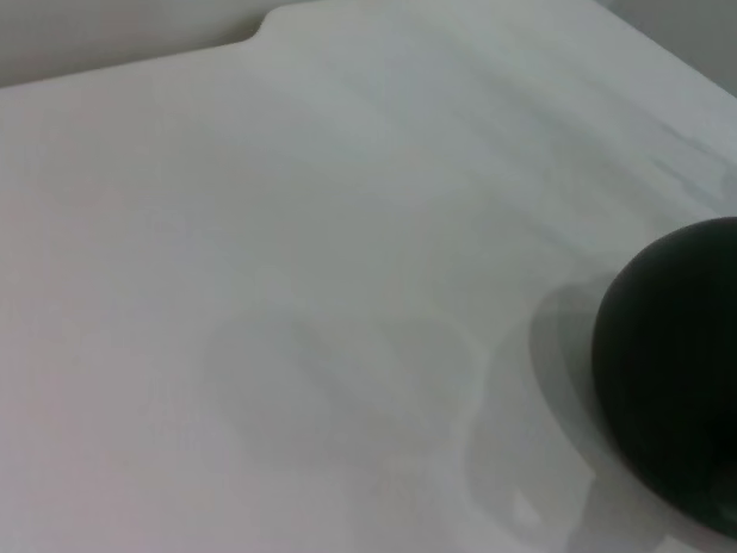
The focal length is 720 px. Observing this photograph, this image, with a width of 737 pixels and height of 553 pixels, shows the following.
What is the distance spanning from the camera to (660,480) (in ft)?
0.884

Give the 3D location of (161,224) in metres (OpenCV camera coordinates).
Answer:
(-0.085, -0.021, 0.299)

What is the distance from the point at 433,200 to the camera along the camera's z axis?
365 mm

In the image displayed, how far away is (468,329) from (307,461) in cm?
10.0

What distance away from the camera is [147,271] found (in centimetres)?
28.1

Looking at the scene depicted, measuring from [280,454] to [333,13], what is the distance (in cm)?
31.4

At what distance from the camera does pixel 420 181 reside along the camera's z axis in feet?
1.221

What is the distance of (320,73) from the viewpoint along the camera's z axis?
412 millimetres

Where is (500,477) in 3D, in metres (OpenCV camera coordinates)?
(0.048, 0.074, 0.268)

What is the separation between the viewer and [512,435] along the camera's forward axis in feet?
0.928

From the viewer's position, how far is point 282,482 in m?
0.240

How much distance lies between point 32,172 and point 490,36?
0.329m

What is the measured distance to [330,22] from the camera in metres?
0.455

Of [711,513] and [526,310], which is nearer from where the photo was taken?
[711,513]

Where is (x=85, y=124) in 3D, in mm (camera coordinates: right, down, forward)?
(-126, -68, 325)

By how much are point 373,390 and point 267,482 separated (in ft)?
0.187

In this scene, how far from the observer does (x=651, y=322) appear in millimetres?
269

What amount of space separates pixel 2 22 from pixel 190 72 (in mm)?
88

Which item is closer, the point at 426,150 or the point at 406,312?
the point at 406,312

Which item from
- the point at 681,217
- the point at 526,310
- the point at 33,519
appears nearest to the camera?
the point at 33,519

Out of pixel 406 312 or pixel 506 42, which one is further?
pixel 506 42

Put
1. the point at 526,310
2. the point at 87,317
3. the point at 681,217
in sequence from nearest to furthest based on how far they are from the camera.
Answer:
the point at 87,317 → the point at 526,310 → the point at 681,217

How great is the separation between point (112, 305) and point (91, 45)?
16.5 cm
